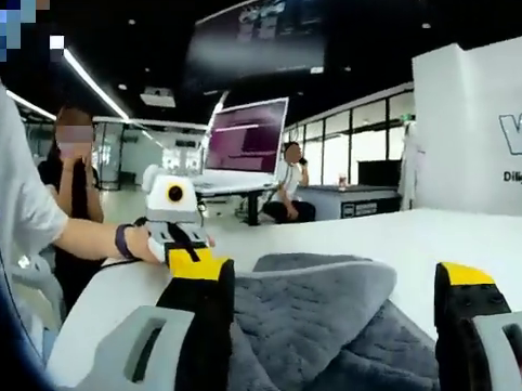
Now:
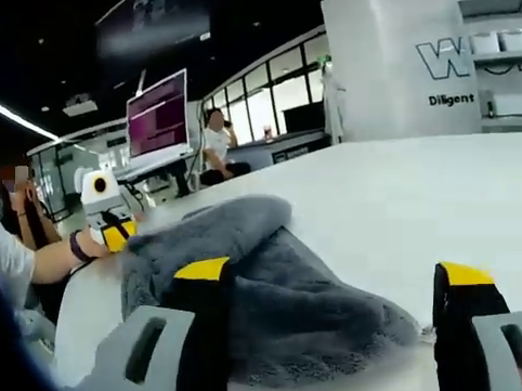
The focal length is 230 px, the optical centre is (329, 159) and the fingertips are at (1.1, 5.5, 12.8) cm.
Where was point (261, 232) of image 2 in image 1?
[377, 306]
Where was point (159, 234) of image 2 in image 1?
[246, 279]
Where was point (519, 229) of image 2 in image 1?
out of view
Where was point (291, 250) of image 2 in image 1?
[405, 329]
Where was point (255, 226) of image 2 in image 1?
[374, 298]
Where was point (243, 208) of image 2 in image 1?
[364, 277]
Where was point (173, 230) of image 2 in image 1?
[267, 279]
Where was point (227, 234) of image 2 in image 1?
[349, 307]
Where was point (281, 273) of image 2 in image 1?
[398, 354]
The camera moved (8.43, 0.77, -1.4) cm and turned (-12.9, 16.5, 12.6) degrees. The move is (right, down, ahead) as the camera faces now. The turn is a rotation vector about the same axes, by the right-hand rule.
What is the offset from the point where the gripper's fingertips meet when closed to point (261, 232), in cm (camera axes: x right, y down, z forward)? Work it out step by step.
Same point in image 1: (377, 306)
Lens distortion: too large to triangulate
Estimated depth ≈ 22.3 cm
Right of the camera ≈ -7.1 cm
Down from the camera ≈ 7.6 cm
From the fingertips = (right, down, depth) - fingertips = (-7.1, 7.6, 22.3) - (1.1, 5.5, 12.8) = (-8.2, 2.1, 9.5) cm
Between the fingers? no
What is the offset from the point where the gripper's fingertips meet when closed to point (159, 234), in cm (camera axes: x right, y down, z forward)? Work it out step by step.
Same point in image 1: (246, 279)
Lens distortion: too large to triangulate
Estimated depth ≈ 20.0 cm
Right of the camera ≈ -19.6 cm
Down from the camera ≈ 8.6 cm
From the fingertips = (right, down, depth) - fingertips = (-19.6, 8.6, 20.0) - (1.1, 5.5, 12.8) = (-20.7, 3.1, 7.2) cm
Between the fingers? no
